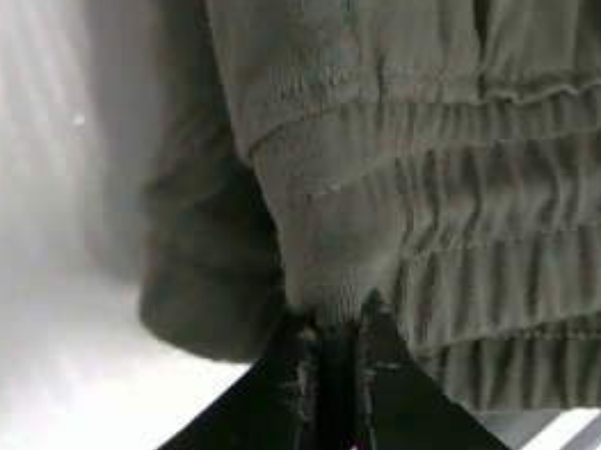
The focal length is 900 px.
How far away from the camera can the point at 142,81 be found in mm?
178

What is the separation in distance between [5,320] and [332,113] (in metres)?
0.074

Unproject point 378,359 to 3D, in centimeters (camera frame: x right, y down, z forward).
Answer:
(1.0, 1.6, 11.0)

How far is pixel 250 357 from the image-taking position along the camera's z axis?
0.185 m

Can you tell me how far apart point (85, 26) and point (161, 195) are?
36 millimetres

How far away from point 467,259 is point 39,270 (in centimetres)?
8.7

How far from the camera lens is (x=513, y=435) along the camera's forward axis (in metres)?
0.248

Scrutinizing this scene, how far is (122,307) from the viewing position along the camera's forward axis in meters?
0.181

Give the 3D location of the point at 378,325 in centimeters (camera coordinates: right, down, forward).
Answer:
(1.1, 1.4, 12.5)

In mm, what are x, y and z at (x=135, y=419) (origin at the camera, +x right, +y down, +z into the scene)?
(-33, 39, 186)

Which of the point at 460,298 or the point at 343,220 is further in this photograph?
the point at 460,298

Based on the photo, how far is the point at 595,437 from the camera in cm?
26.7

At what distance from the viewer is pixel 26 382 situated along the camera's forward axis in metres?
0.172

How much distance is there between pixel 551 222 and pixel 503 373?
0.125 feet

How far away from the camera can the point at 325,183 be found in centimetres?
14.3

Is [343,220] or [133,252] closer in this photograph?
[343,220]

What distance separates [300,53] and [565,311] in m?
0.094

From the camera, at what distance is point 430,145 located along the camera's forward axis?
0.182 meters

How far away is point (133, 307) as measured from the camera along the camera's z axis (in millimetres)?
183

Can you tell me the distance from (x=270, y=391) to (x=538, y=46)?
13.1 centimetres
